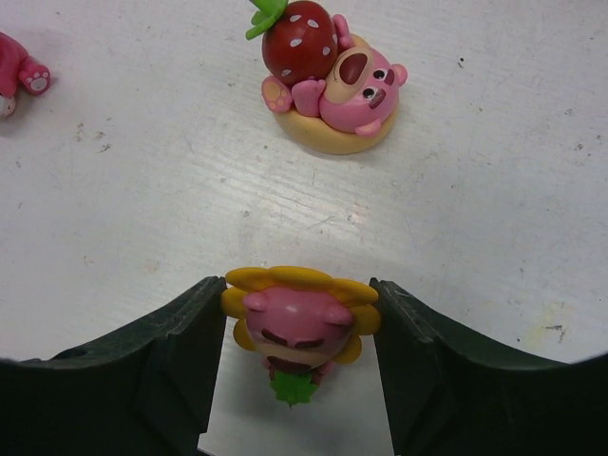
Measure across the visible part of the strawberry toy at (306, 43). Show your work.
Real size: about 2.8 cm
Opposite edges: (262, 43), (337, 43)
Size in the image = 337 - 262 = 75 px
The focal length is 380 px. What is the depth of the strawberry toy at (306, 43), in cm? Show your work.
Distance from the camera = focal length * real size / size in the image = 380 * 2.8 / 75 = 14.2 cm
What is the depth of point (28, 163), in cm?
19.0
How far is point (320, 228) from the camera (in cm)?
17.5
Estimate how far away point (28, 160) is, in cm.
19.0
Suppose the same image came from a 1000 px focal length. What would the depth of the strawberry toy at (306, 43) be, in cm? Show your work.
Distance from the camera = focal length * real size / size in the image = 1000 * 2.8 / 75 = 37.3 cm
